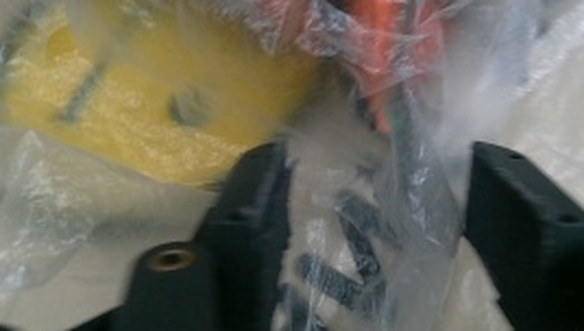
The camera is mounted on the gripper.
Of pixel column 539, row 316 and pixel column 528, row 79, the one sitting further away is pixel column 528, row 79.
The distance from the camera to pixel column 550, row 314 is 7cm.
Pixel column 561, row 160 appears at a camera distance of 10cm.
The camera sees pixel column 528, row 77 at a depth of 12cm.
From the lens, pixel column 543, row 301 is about 7cm away.
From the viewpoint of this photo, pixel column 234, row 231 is 7cm away.
